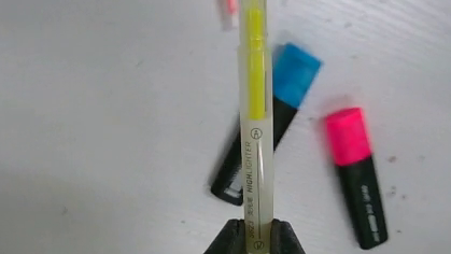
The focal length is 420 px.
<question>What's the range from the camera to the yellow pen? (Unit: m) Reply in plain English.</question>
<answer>Depth: 0.116 meters.</answer>
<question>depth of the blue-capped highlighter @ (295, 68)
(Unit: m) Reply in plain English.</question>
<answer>The depth is 0.252 meters.</answer>
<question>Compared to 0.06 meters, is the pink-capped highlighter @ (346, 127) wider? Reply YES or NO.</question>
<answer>NO.</answer>
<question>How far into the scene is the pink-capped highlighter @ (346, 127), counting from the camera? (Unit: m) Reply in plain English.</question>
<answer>Somewhere near 0.269 meters.</answer>
